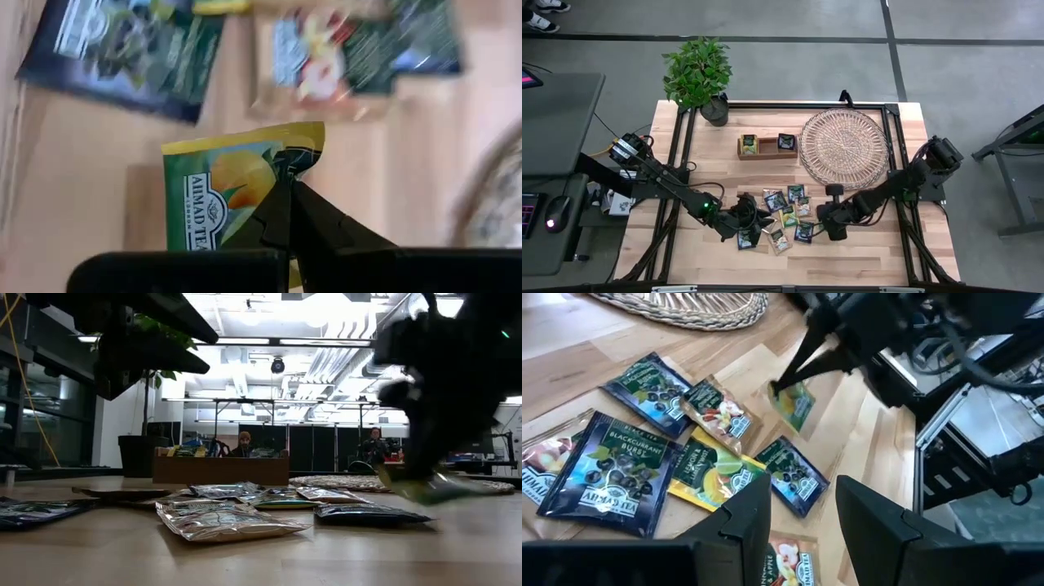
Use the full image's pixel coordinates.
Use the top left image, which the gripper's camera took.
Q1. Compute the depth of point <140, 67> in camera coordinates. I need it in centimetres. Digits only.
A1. 12.5

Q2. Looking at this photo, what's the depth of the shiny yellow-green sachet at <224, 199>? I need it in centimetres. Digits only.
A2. 10.9

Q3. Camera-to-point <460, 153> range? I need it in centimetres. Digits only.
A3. 15.9

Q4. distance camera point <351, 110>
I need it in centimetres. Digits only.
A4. 14.4

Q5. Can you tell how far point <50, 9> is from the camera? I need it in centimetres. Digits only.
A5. 12.0

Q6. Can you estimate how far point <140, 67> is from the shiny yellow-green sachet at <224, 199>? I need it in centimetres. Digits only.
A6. 7.2

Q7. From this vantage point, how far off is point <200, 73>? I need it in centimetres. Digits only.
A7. 13.1

